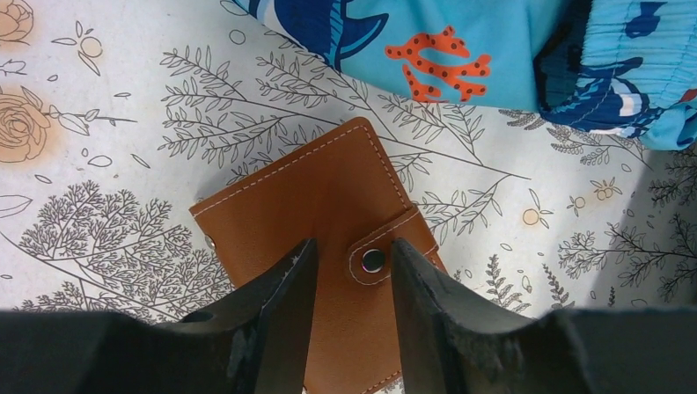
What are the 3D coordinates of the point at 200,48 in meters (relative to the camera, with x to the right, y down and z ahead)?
(-0.060, -0.060, 0.154)

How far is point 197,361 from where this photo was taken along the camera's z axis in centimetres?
4.7

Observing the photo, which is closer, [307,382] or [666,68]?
[666,68]

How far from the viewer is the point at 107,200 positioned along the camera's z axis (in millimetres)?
155

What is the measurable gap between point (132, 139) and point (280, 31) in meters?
0.073

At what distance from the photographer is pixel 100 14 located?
0.483 feet

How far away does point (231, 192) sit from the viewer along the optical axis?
14.6cm

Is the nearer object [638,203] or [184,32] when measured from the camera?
[184,32]

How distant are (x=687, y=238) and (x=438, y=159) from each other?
0.149 m

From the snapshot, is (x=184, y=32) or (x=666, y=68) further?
(x=184, y=32)

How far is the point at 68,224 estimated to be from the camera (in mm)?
153

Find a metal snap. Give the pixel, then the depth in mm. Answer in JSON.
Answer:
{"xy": [373, 260], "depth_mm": 149}

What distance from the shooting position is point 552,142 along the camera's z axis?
7.14 inches

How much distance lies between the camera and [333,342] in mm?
154

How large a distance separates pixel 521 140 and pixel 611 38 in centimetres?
5.9

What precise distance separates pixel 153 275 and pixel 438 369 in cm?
13.7

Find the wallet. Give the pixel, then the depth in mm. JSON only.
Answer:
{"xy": [330, 195], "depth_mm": 148}

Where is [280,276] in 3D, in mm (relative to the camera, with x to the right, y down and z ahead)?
(-18, 21, 102)

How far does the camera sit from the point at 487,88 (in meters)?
0.152
